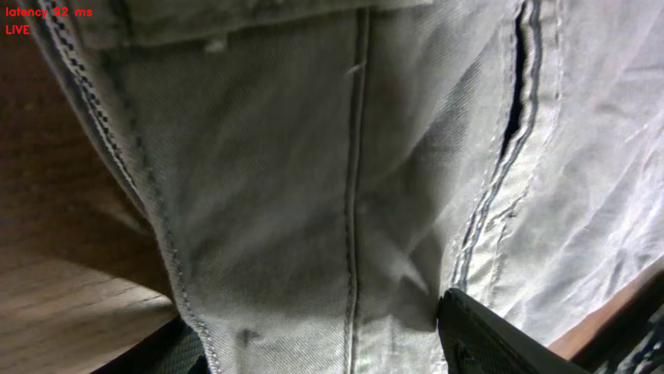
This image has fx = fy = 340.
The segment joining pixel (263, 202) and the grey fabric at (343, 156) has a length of 0.8 inches.
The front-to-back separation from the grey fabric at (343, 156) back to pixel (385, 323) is 0.9 inches.
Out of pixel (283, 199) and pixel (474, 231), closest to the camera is pixel (283, 199).
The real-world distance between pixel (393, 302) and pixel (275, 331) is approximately 1.4 inches.
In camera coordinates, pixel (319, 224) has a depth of 3.2 inches.
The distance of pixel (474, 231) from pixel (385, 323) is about 1.7 inches.
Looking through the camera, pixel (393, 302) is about 3.8 inches away.
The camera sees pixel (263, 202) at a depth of 2.8 inches.
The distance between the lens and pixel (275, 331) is 3.3 inches.
